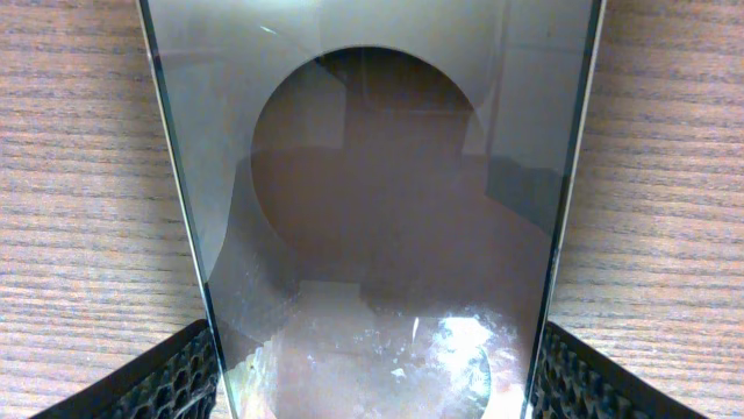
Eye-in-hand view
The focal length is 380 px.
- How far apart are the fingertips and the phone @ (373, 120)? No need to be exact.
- 55 millimeters
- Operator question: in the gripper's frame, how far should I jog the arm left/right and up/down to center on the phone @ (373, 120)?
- right by 1 millimeter, up by 55 millimeters
